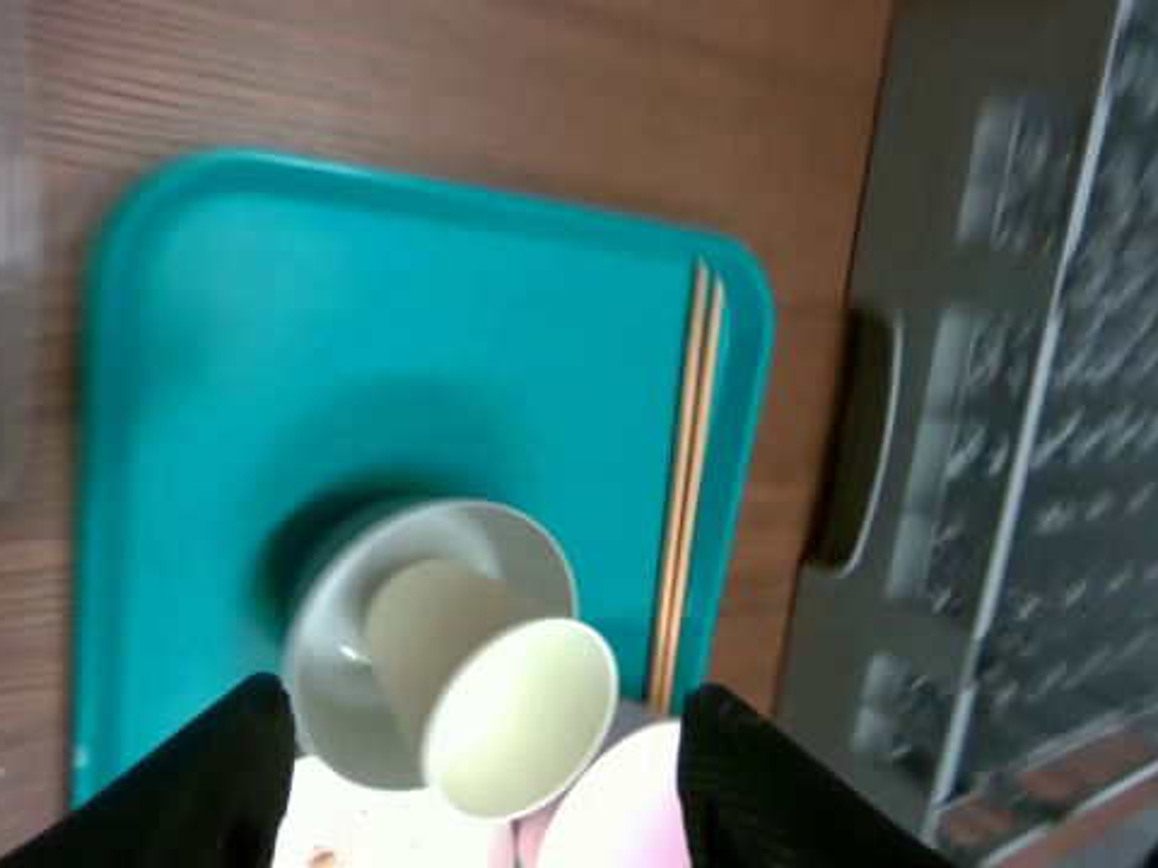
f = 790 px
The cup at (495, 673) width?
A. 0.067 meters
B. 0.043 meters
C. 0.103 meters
A.

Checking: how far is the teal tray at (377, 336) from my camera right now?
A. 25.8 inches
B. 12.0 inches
B.

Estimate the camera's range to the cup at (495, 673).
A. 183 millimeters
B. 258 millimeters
B.

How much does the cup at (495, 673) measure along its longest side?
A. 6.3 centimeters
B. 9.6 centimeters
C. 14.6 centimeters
B.

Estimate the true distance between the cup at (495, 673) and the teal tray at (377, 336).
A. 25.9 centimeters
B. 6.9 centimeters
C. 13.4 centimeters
C.

